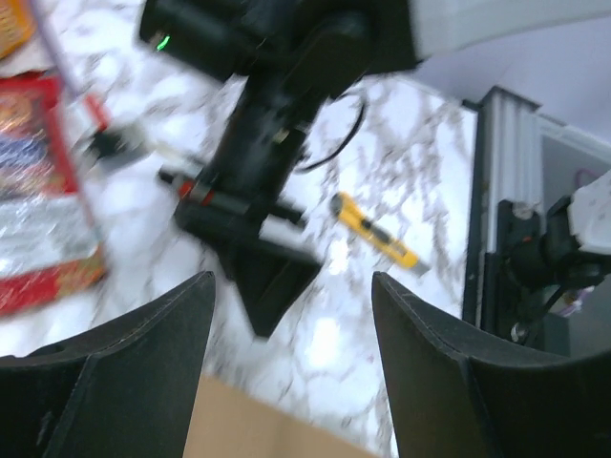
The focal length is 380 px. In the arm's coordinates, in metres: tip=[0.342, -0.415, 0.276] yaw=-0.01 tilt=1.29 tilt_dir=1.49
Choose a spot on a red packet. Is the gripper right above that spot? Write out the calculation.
Red packet: pixel (38, 191)
Where the gripper would land: (236, 349)
Offset right in the image ≈ -0.192 m
Offset up in the image ≈ 0.126 m
Image right, in the arm's axes = (cos(yaw), sin(yaw)) = (cos(-0.01), sin(-0.01)) = (1.000, -0.010)
Image up, in the arm's axes = (-sin(yaw), cos(yaw)) = (0.010, 1.000)
Move = offset right * image right + offset up * image up = -0.192 * (1.000, -0.010) + 0.126 * (0.010, 1.000) = (-0.191, 0.128) m
Goal = tip + move = (0.342, -0.415) + (-0.191, 0.128) = (0.151, -0.287) m
Length of the move = sqrt((-0.191)^2 + 0.128^2) = 0.230 m
Lined up (within 0.02 m)? 0.230 >= 0.02, so no
